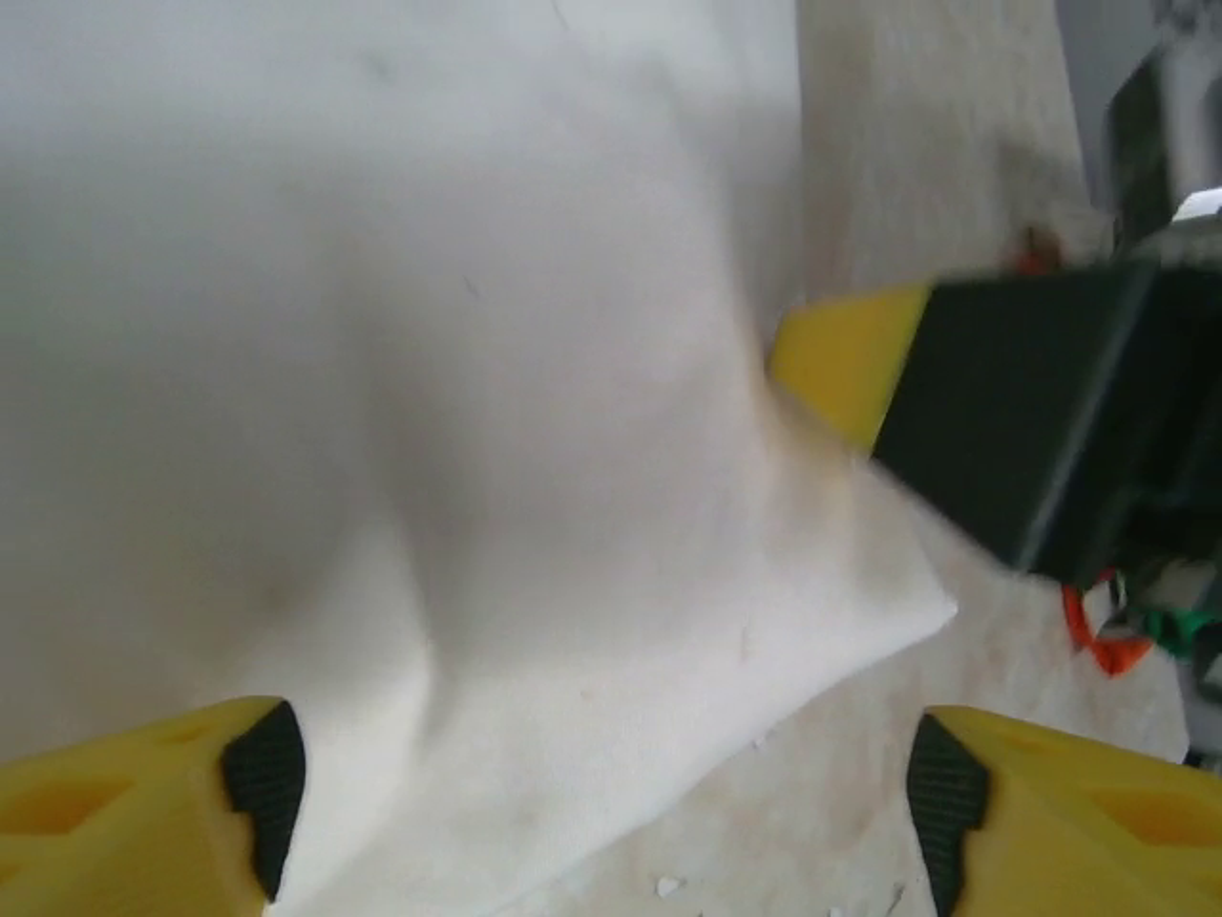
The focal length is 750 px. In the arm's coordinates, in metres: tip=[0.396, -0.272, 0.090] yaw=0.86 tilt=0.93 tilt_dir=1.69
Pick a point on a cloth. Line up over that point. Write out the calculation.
Cloth: pixel (363, 507)
Going straight down, the gripper lands at: (390, 693)
Offset right in the picture ≈ -0.007 m
Offset up in the picture ≈ 0.034 m
Picture right, in the arm's axes = (cos(yaw), sin(yaw)) = (cos(0.86), sin(0.86)) = (0.652, 0.758)
Picture up, in the arm's axes = (-sin(yaw), cos(yaw)) = (-0.758, 0.652)
Move = offset right × picture right + offset up × picture up = -0.007 × (0.652, 0.758) + 0.034 × (-0.758, 0.652) = (-0.030, 0.017) m
Target = tip + move = (0.396, -0.272) + (-0.030, 0.017) = (0.366, -0.255) m
Distance to move = √((-0.030)² + 0.017²) = 0.034 m
Lined up to begin with (within 0.02 m)? 0.034 ≥ 0.02, so no
